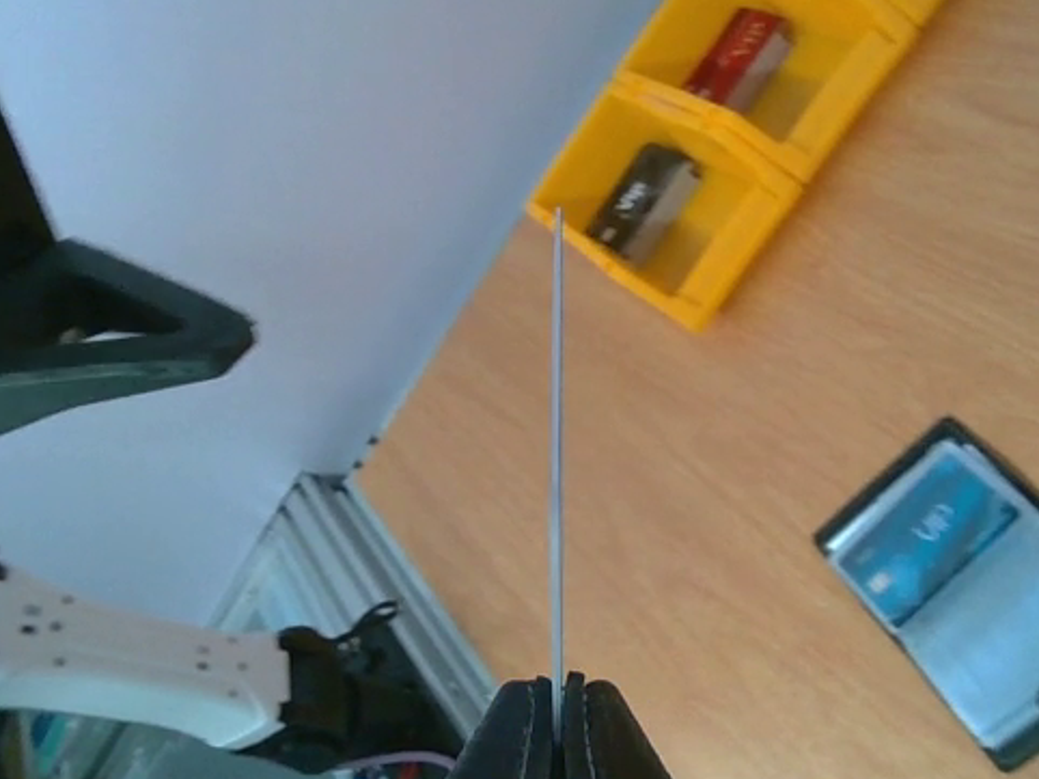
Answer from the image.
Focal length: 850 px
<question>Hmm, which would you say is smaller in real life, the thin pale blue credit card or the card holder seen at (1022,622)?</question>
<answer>The thin pale blue credit card.</answer>
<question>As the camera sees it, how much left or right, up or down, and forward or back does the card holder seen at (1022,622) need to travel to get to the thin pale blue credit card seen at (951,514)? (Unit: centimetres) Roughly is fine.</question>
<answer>Left 2 cm, up 5 cm, forward 4 cm.</answer>
